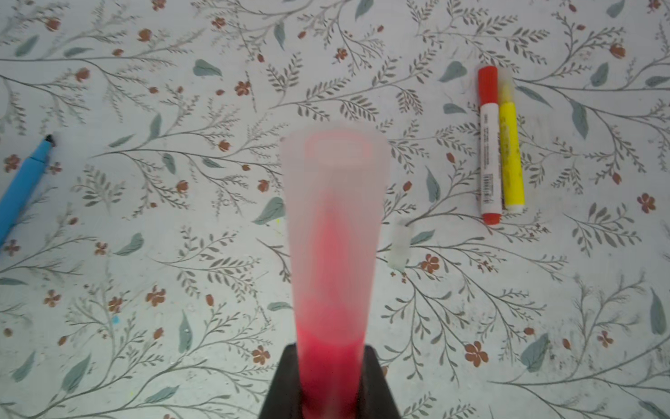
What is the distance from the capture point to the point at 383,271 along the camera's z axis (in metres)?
0.273

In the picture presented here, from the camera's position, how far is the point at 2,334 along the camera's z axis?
0.264 m

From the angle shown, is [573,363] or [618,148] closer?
[573,363]

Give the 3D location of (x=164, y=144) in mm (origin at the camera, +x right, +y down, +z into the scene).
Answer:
(-168, -61, 293)

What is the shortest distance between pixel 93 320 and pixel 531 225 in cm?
39.6

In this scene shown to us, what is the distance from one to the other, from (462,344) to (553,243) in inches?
4.69

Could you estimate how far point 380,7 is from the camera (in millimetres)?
319

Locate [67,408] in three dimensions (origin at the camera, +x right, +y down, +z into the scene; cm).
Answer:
(-22.0, 15.2, 25.4)

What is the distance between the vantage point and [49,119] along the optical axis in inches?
11.71

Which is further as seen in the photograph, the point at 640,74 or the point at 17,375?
the point at 640,74

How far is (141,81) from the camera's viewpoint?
304 mm

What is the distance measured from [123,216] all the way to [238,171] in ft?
0.370

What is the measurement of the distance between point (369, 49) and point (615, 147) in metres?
0.255

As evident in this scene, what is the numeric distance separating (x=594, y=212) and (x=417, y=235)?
0.538 ft

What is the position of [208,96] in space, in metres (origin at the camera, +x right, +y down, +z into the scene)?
(-0.130, -0.109, 0.301)

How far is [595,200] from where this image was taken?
0.283m

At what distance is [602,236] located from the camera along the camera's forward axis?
27.8 cm

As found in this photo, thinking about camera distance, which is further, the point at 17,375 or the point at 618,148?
the point at 618,148

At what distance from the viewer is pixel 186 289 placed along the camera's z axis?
10.63 inches

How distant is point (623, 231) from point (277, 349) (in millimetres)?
322

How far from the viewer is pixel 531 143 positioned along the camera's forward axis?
0.293m
